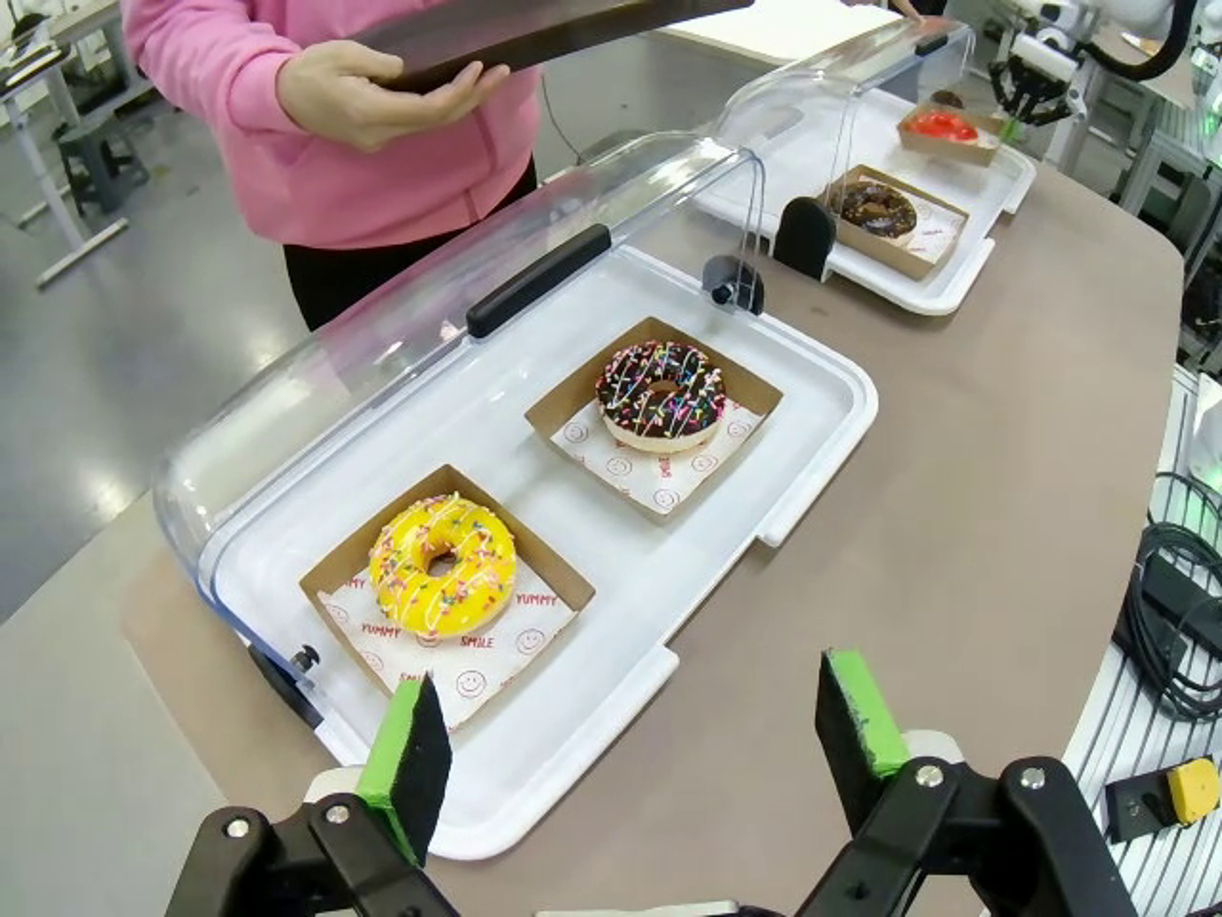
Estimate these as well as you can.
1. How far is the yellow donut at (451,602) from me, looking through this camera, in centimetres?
40.1 centimetres.
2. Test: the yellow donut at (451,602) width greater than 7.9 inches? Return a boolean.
False
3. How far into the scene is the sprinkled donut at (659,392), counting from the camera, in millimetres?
485 millimetres.
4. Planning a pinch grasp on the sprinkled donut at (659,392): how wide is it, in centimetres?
9.1 centimetres.
